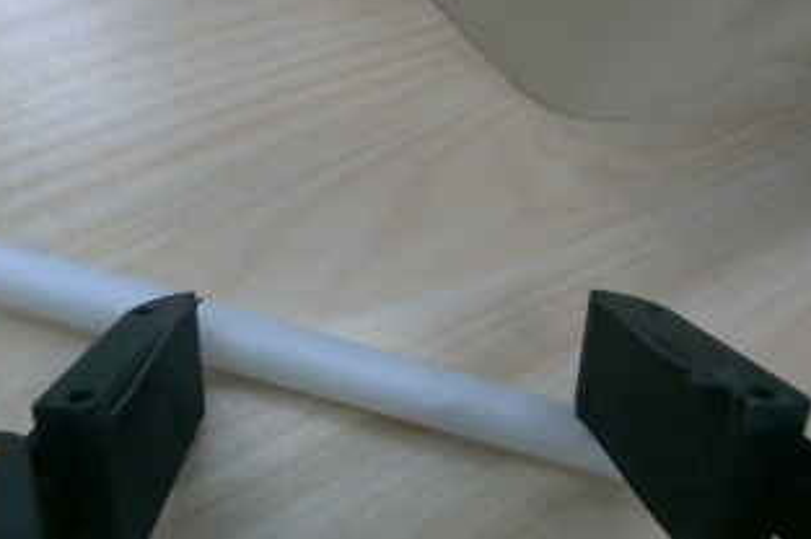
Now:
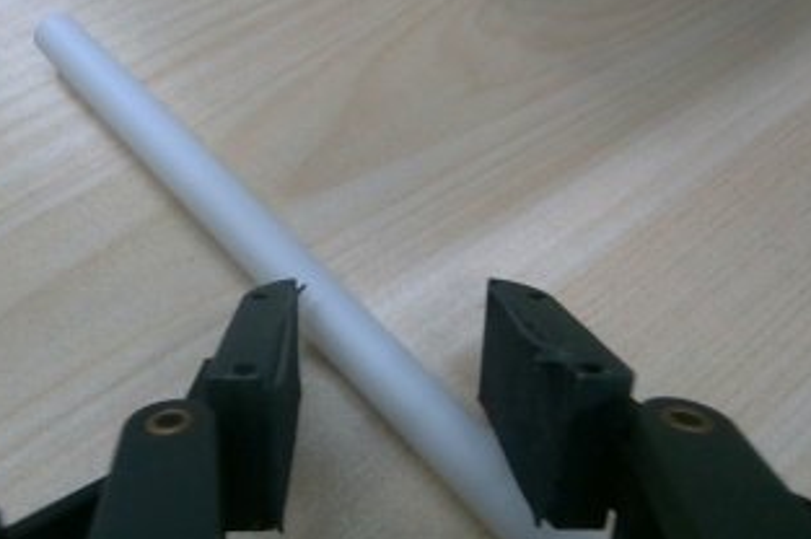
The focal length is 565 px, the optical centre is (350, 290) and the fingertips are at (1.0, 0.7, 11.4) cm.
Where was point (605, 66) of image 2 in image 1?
[660, 205]
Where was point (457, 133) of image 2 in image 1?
[507, 261]
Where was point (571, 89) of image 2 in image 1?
[625, 227]
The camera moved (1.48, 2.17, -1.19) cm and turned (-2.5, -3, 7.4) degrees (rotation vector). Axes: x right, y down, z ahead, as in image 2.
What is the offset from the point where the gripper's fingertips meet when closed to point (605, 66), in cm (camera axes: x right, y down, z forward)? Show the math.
In image 1: (660, 205)
Lens distortion: small
Corrected for the turn = (660, 205) rotated by (2.5, 3, -7.4) degrees = (687, 134)
Shift in x = 687 − 605 = 82 px
Pixels from centre = 687 − 350 = 337 px
Depth = (focal length × move right − pixels from centre × move ahead) / shift = (565 × 1.48 − 337 × (-1.19)) / 82 = (836.2 − (-401.03)) / 82 = 1237.23 / 82 = 15.1 cm
Right of the camera = (x − centre x) × depth / focal length = (605 − 350) × 15.1 / 565 = 6.8 cm
Down from the camera = (y − centre y) × depth / focal length = (66 − 290) × 15.1 / 565 = -6.0 cm
Offset = (right, down, depth) − fingertips = (6.8, -6.0, 15.1) − (1.0, 0.7, 11.4) = (5.8, -6.7, 3.7) cm
Would closing now pinch that exact spot? no
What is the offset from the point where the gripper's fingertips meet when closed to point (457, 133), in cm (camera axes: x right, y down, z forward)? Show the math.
In image 1: (507, 261)
Lens distortion: small
Corrected for the turn = (507, 261) rotated by (2.5, 3, -7.4) degrees = (533, 213)
Shift in y = 213 − 133 = 80 px
Pixels from centre = 213 − 290 = -77 px
Depth = (focal length × move down − pixels from centre × move ahead) / shift = (565 × 2.17 − (-77) × (-1.19)) / 80 = (1226.05 − 91.63) / 80 = 1134.42 / 80 = 14.2 cm
Right of the camera = (x − centre x) × depth / focal length = (457 − 350) × 14.2 / 565 = 2.7 cm
Down from the camera = (y − centre y) × depth / focal length = (133 − 290) × 14.2 / 565 = -3.9 cm
Offset = (right, down, depth) − fingertips = (2.7, -3.9, 14.2) − (1.0, 0.7, 11.4) = (1.7, -4.6, 2.8) cm
Would closing now pinch that exact spot? no
